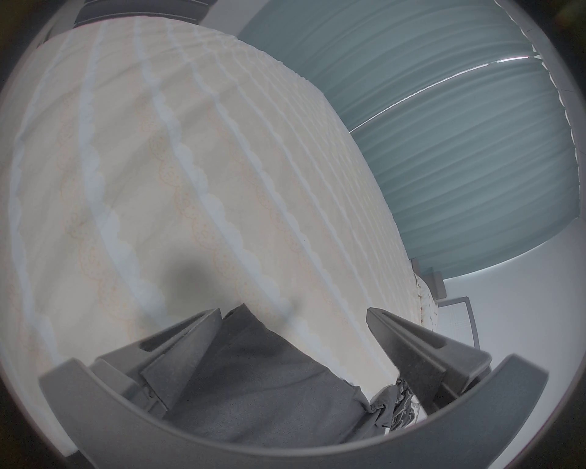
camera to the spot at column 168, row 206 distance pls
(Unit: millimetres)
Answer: The depth is 93 mm.
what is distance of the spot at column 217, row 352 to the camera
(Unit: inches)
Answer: I'd say 3.3 in.
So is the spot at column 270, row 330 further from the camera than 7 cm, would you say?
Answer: Yes
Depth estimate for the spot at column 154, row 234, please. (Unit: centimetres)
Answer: That's 8.3 cm.
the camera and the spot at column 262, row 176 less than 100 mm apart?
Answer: No
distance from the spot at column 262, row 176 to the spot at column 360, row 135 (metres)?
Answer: I get 1.271 m.
